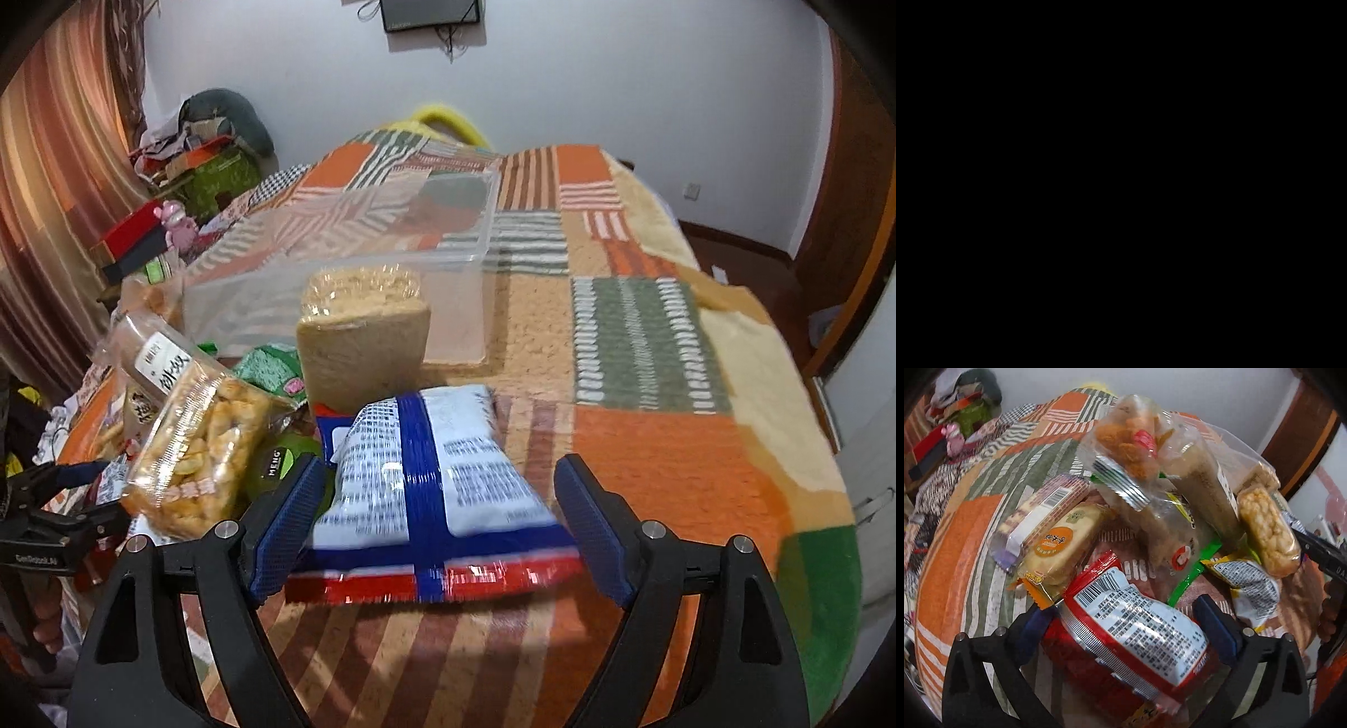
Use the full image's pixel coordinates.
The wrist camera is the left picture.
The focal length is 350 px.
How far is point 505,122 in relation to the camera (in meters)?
1.212

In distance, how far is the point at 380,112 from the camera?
1246mm

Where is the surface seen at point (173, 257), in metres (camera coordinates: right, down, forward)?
(-0.195, -0.085, 0.190)

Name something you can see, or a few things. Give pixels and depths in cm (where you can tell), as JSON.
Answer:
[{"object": "bed cover", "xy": [672, 426], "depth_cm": 14.9}, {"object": "clear plastic box", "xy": [457, 312]}, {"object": "tan cracker block", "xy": [364, 336], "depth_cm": 13.5}]

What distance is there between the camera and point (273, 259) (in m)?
0.354

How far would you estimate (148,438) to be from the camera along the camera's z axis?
0.105 metres

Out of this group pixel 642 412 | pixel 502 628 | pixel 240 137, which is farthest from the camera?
pixel 240 137

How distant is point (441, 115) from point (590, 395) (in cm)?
154.9

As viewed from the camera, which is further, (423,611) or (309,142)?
(309,142)

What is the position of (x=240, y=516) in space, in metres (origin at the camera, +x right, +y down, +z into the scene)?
(-0.081, 0.059, 0.116)

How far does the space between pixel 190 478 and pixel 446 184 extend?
0.906 ft

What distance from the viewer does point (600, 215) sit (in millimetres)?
436

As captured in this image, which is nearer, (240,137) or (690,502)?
(690,502)

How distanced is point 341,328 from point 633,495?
142 mm

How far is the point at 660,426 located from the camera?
0.495 ft

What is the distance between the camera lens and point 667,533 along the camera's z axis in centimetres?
6.4

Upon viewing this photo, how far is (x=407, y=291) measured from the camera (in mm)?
141

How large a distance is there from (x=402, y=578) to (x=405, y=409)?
2.34 inches
